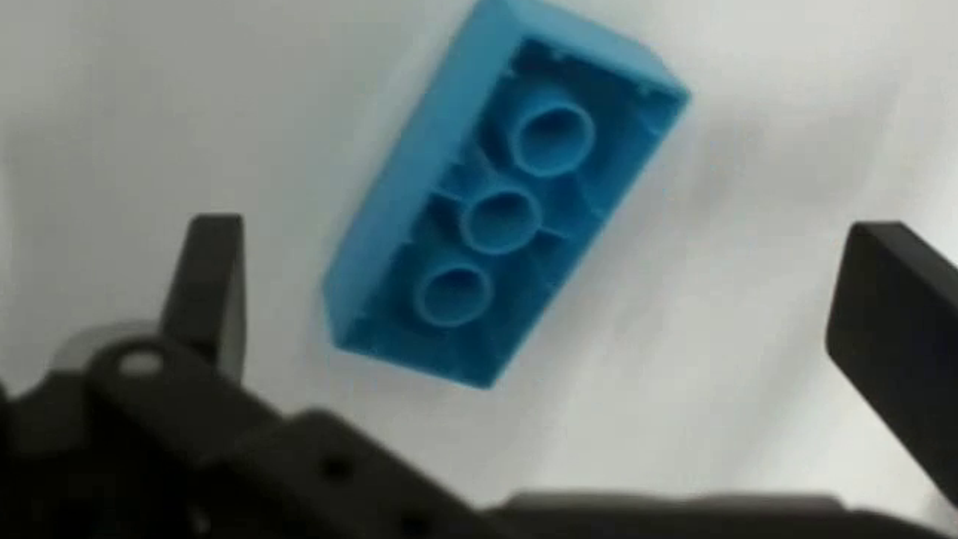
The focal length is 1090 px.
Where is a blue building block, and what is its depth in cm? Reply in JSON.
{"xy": [550, 106], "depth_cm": 18.1}
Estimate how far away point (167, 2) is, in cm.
17.9
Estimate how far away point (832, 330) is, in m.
0.163
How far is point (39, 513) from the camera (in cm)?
11.2
